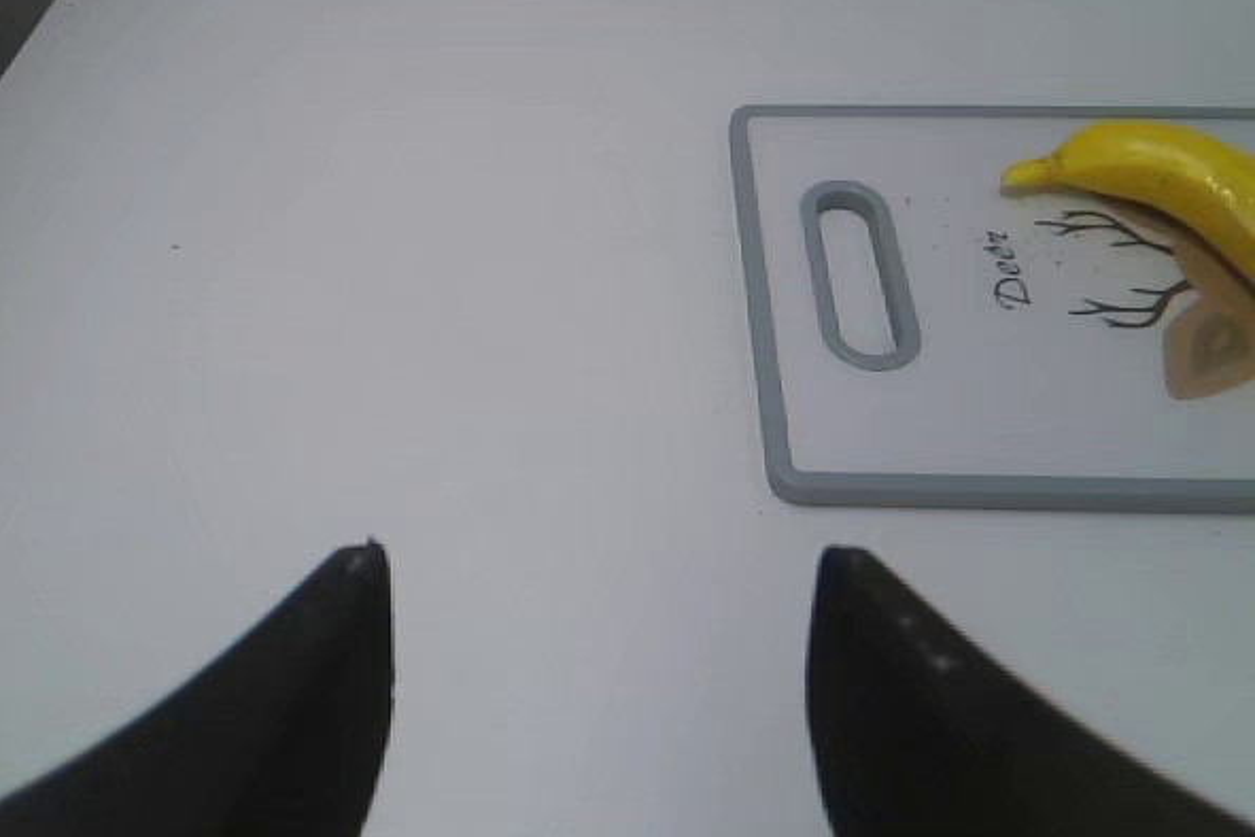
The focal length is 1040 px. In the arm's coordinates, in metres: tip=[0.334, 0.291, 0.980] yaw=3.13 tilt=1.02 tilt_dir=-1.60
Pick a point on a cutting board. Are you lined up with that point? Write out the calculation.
Cutting board: at (788, 383)
Spot straight below the gripper: below the picture
Gap right in the picture ~ 0.084 m
Gap up in the picture ~ 0.196 m
Picture right, in the arm's axes = (cos(yaw), sin(yaw)) = (cos(3.13), sin(3.13)) = (-1.000, 0.012)
Picture up, in the arm's axes = (-sin(yaw), cos(yaw)) = (-0.012, -1.000)
Move = gap right * picture right + gap up * picture up = 0.084 * (-1.000, 0.012) + 0.196 * (-0.012, -1.000) = (-0.086, -0.195) m
New position = tip + move = (0.334, 0.291) + (-0.086, -0.195) = (0.248, 0.096) m
Length of the move = sqrt((-0.086)**2 + (-0.195)**2) = 0.213 m
Lined up (within 0.02 m)? 0.213 >= 0.02, so no
